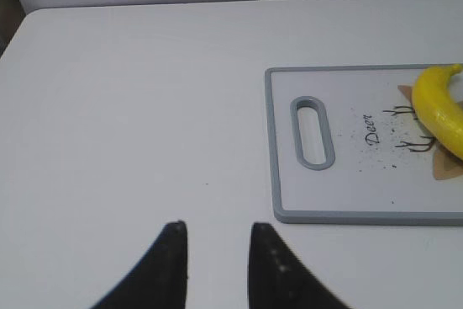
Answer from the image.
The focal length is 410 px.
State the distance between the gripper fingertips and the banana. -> Approximately 39.4 cm
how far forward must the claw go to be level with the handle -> Approximately 37.7 cm
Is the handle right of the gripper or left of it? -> Right
